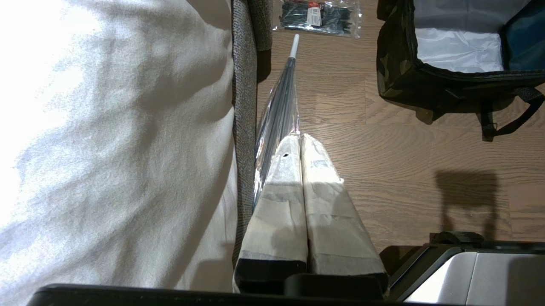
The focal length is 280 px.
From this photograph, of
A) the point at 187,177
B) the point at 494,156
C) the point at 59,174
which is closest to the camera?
the point at 59,174

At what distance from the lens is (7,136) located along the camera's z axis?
9.4 centimetres

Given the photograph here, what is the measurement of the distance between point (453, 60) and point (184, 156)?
759 mm

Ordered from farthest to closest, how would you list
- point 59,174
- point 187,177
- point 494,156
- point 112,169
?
point 494,156, point 187,177, point 112,169, point 59,174

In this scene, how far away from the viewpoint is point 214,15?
267 millimetres

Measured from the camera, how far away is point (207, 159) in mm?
223

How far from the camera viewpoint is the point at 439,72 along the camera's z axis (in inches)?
20.26

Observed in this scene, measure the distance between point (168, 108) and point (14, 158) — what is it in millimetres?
85

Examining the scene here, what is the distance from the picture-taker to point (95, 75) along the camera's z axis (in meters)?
0.118

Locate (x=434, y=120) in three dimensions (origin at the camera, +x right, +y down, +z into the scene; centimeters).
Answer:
(39.2, -9.2, 66.5)

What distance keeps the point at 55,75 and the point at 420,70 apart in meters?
0.571

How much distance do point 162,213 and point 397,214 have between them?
0.604 m

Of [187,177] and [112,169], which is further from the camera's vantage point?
[187,177]

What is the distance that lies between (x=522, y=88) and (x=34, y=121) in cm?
73.3

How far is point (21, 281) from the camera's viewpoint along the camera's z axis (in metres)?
0.092

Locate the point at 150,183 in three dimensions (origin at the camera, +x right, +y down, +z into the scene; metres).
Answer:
(-0.066, 0.014, 0.149)

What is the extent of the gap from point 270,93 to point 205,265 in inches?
21.84

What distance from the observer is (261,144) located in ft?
2.163

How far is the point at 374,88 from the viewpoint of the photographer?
2.253 feet

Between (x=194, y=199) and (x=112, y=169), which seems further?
(x=194, y=199)

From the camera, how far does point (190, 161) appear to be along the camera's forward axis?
0.195 m

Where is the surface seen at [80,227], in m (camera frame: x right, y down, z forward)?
(-0.077, 0.028, 0.110)
